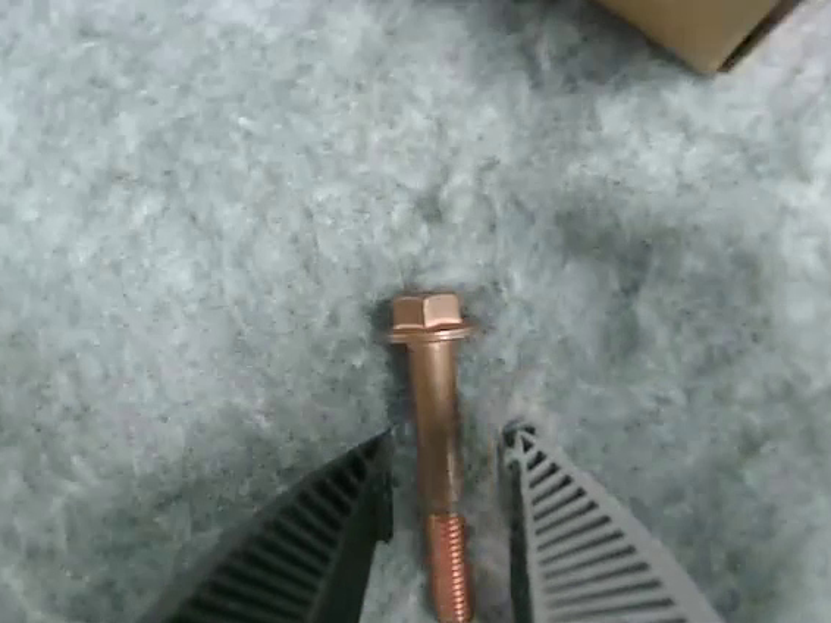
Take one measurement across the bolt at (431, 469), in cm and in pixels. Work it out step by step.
Physical size ≈ 6.8 cm
Endpoints: (430, 293), (432, 600)
Apparent size = sqrt((432 - 430)^2 + (600 - 293)^2) = 307 px
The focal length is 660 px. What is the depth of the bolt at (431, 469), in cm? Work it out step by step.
Depth = focal length * physical size / apparent size = 660 * 6.8 / 307 = 14.6 cm
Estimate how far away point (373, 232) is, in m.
0.144
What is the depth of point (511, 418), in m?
0.141
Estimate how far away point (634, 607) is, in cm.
8.3
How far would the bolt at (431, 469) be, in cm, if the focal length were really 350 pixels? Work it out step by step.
Depth = focal length * physical size / apparent size = 350 * 6.8 / 307 = 7.8 cm
